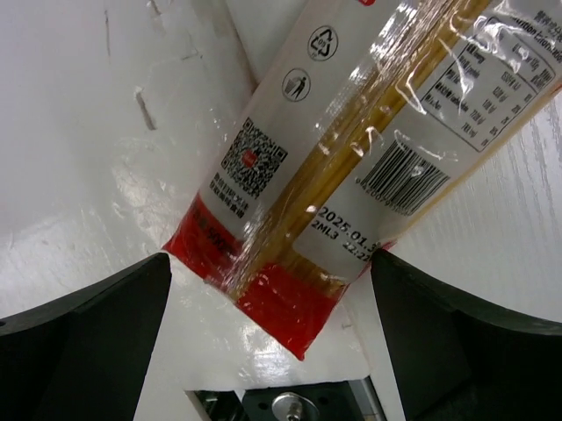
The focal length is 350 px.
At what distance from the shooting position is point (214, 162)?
5.93 inches

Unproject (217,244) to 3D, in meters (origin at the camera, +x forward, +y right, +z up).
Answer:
(0.145, -0.027, -0.013)

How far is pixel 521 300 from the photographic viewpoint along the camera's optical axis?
155 mm

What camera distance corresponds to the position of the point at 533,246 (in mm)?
144

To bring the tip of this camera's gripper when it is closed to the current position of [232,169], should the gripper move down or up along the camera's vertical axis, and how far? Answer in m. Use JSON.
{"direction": "up", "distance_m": 0.036}

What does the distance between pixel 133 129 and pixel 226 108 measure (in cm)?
5.1

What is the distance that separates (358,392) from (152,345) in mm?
134

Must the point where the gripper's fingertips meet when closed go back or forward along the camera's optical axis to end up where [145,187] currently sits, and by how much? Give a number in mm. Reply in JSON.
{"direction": "forward", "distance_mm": 31}

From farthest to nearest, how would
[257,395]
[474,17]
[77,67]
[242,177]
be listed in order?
[257,395], [77,67], [242,177], [474,17]

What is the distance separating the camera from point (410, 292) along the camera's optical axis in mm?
104

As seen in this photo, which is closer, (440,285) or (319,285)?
(440,285)

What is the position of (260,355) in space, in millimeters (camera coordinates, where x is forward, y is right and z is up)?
(210, -14, -87)

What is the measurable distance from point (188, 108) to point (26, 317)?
107mm

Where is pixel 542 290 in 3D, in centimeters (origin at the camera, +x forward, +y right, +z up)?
(15.1, 11.4, -3.4)

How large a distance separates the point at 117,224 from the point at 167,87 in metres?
0.085

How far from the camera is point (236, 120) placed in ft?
0.505

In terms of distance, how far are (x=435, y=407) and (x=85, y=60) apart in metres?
0.193

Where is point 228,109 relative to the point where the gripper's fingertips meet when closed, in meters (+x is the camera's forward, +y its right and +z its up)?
(0.003, -0.019, 0.065)

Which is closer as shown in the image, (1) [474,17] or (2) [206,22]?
(1) [474,17]

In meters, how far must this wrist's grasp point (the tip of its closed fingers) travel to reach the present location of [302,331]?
0.035

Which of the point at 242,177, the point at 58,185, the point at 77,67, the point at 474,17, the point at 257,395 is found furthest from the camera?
the point at 257,395

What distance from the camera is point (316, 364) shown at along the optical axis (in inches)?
8.01

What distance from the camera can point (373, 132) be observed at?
11.4 centimetres

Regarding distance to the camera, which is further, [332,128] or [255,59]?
[255,59]

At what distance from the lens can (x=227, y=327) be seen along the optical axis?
0.676ft

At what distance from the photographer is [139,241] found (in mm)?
197

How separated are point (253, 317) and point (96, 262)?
0.121 meters
